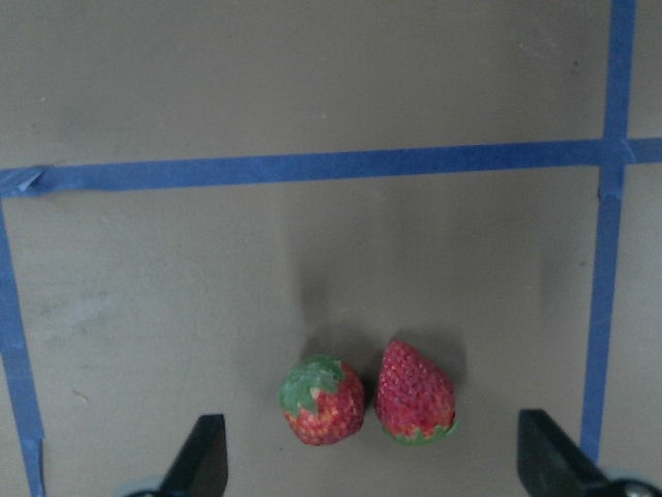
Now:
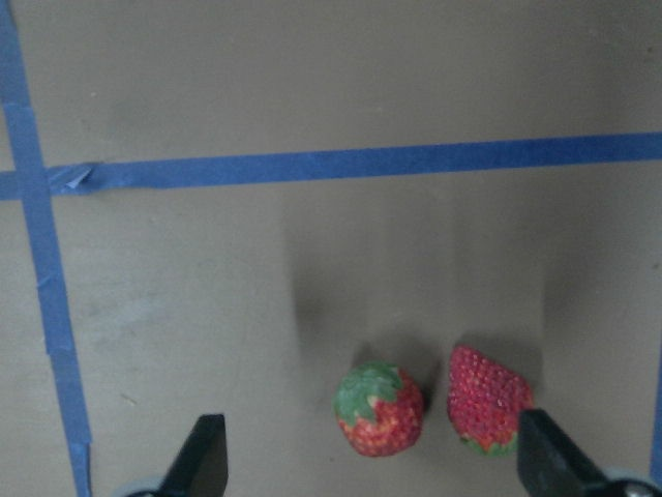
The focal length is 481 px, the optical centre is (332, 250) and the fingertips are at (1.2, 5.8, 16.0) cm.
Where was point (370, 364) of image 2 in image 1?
[315, 358]
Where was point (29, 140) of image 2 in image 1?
out of view
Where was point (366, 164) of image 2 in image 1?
[311, 168]
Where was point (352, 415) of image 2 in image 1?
[296, 407]
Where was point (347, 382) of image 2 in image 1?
[291, 375]
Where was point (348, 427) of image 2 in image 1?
[292, 417]
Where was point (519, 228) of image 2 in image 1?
[455, 229]
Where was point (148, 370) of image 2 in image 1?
[99, 367]
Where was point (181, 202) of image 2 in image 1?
[131, 204]
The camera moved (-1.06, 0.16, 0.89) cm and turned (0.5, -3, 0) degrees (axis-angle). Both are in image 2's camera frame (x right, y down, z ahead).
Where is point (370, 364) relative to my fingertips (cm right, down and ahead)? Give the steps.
Same point in image 1: (315, 358)
Lens distortion: small
Corrected for the turn = (315, 358) rotated by (-0.5, 3, 0) degrees = (340, 362)
Disparity in x = 340 - 370 = -30 px
Pixels from centre = 340 - 332 = 8 px
Depth = (focal length * move right - pixels from centre * move ahead) / disparity = (481 * (-1.06) - 8 * 0.89) / (-30) = (-509.86 - 7.12) / (-30) = -516.98 / (-30) = 17.2 cm
Right of the camera = (x - centre x) * depth / focal length = (370 - 332) * 17.2 / 481 = 1.4 cm
Down from the camera = (y - centre y) * depth / focal length = (364 - 250) * 17.2 / 481 = 4.1 cm
From the fingertips = (right, down, depth) - fingertips = (1.4, 4.1, 17.2) - (1.2, 5.8, 16.0) = (0.2, -1.7, 1.2) cm
Between the fingers? maybe
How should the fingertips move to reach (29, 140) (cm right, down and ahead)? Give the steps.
Same point in image 1: out of view, so can't triangulate
Depth ≈ 16.4 cm
Right of the camera = (x - centre x) * depth / focal length = (29 - 332) * 16.4 / 481 = -10.3 cm
Down from the camera = (y - centre y) * depth / focal length = (140 - 250) * 16.4 / 481 = -3.8 cm
From the fingertips = (right, down, depth) - fingertips = (-10.3, -3.8, 16.4) - (1.2, 5.8, 16.0) = (-11.5, -9.6, 0.4) cm
Between the fingers? no
